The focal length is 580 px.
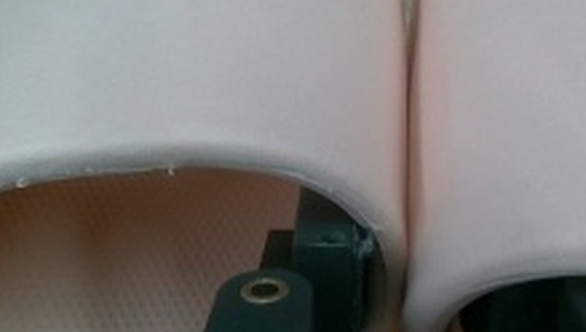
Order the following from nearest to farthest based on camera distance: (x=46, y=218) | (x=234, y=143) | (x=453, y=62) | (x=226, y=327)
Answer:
(x=226, y=327) → (x=234, y=143) → (x=453, y=62) → (x=46, y=218)

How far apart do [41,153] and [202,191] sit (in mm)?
94

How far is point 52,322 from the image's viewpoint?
6.12 inches

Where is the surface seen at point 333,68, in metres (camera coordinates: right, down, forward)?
(0.007, -0.017, 0.102)

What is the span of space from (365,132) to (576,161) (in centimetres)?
3.3

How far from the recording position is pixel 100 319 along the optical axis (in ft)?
0.532

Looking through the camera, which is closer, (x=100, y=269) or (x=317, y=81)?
(x=317, y=81)

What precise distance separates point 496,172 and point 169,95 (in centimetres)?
5.0

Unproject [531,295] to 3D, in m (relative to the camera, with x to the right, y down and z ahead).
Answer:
(0.032, 0.018, 0.076)

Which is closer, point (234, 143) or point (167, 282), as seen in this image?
point (234, 143)

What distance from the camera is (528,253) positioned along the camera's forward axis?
74 mm

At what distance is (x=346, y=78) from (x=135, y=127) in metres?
0.037

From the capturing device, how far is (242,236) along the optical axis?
174mm

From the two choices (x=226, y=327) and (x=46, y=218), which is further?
(x=46, y=218)

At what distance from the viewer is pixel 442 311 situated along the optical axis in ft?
0.276

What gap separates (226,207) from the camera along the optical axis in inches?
6.96

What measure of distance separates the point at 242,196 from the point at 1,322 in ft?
0.226

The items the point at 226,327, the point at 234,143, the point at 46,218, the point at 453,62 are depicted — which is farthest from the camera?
the point at 46,218

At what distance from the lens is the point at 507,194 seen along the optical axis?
0.081 m

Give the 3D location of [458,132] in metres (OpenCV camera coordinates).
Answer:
(0.028, -0.006, 0.094)

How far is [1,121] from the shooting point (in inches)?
3.49

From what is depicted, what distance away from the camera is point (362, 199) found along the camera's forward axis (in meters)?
0.089
